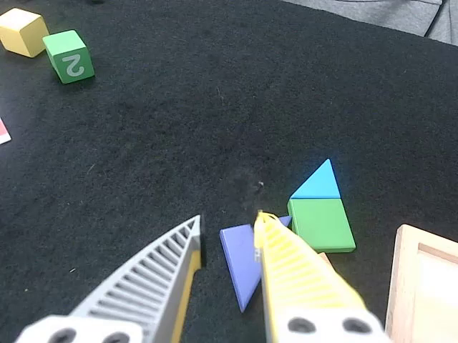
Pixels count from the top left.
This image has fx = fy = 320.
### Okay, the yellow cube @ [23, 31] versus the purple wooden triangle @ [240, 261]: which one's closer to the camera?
The purple wooden triangle.

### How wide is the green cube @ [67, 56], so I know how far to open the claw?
Around 3.1 cm.

